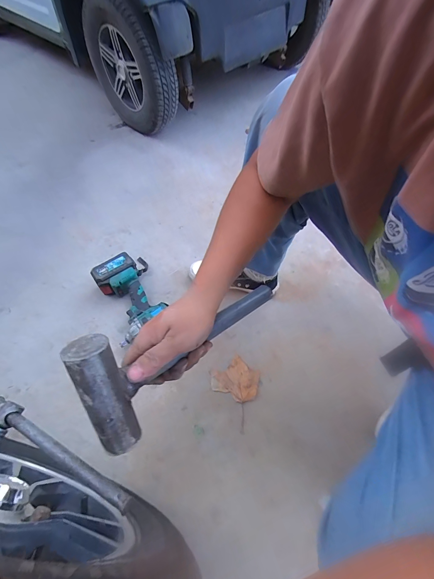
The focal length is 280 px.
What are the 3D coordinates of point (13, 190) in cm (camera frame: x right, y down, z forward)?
(-78.8, -38.3, 108.9)

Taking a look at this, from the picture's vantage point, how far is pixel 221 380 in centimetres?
66.8

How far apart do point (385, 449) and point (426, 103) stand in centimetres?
35.0

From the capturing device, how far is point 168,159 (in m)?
1.172

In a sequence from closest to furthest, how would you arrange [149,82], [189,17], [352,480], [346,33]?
1. [346,33]
2. [352,480]
3. [189,17]
4. [149,82]

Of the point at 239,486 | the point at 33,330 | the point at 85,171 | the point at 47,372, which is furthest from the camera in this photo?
the point at 85,171

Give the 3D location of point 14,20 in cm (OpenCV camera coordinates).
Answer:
(-103.8, -137.4, 143.7)

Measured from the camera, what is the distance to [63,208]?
3.304ft

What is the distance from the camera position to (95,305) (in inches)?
30.89

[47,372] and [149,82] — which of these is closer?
[47,372]

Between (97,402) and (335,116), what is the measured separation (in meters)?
0.309

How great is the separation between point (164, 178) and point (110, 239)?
36.5 cm

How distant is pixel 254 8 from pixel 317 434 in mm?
1379

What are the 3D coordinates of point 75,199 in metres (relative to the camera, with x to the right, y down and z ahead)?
(-0.529, -0.338, 1.053)

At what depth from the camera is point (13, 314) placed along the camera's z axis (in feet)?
2.492

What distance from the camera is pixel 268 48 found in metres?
1.196

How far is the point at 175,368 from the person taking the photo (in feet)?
1.039

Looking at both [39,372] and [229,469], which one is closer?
[229,469]

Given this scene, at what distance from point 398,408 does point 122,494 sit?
34.7 cm

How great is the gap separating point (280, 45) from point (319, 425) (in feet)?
4.905

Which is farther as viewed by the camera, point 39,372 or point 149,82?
point 149,82

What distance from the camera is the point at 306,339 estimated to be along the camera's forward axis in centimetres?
73.7

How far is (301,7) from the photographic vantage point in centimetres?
112.1
